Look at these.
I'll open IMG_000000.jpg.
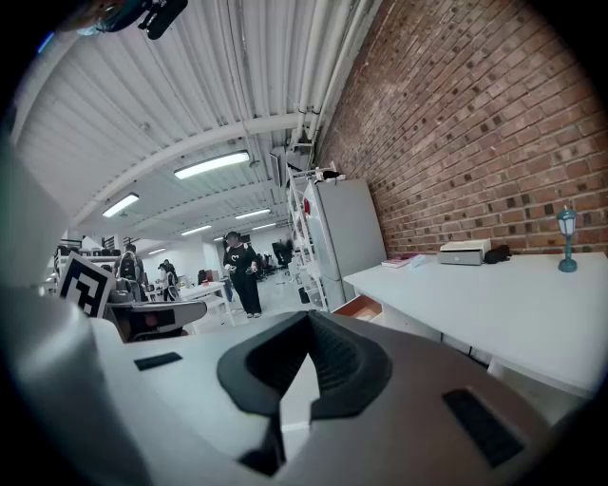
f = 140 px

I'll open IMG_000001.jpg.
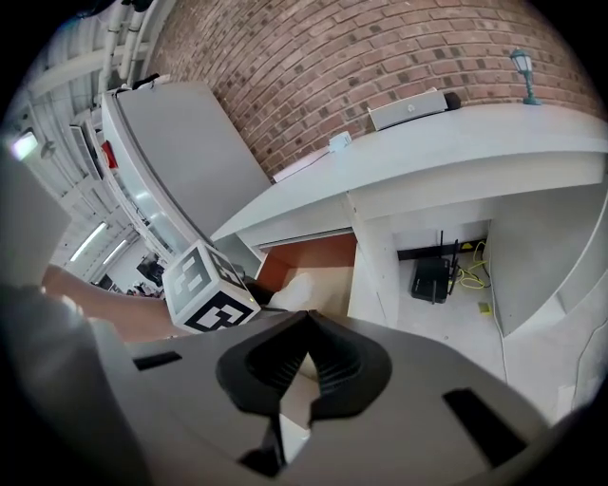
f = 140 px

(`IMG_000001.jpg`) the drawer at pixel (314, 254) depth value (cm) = 35
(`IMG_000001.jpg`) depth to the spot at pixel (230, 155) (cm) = 58
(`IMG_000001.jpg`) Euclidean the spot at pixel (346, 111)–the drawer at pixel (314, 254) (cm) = 61
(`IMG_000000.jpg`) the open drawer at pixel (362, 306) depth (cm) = 90
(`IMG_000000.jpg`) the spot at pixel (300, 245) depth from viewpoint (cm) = 257
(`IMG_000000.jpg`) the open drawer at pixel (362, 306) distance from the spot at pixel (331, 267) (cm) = 37
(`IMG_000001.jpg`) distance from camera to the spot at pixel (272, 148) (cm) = 71
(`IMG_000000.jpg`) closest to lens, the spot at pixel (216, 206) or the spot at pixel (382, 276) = spot at pixel (382, 276)
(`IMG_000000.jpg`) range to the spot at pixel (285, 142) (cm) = 227
